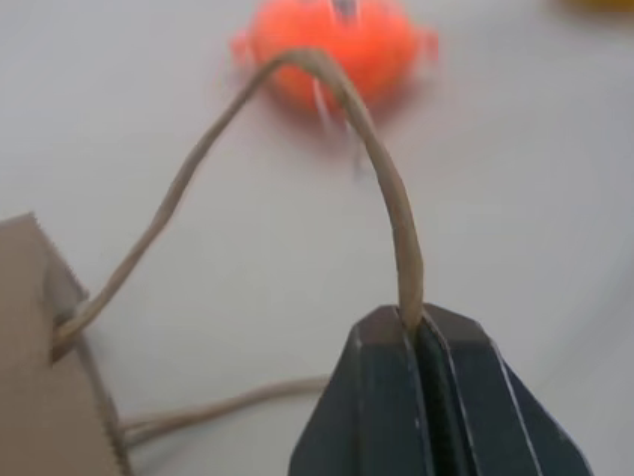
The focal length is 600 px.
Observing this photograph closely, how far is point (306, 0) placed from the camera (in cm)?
30.9

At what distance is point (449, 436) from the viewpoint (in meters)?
0.063

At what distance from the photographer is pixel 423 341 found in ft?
0.258

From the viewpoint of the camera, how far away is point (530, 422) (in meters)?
0.064

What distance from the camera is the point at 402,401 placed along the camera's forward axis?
6.6 centimetres

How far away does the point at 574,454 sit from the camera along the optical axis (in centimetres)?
6.2

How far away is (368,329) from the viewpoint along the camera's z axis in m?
0.080

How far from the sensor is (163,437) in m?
0.180
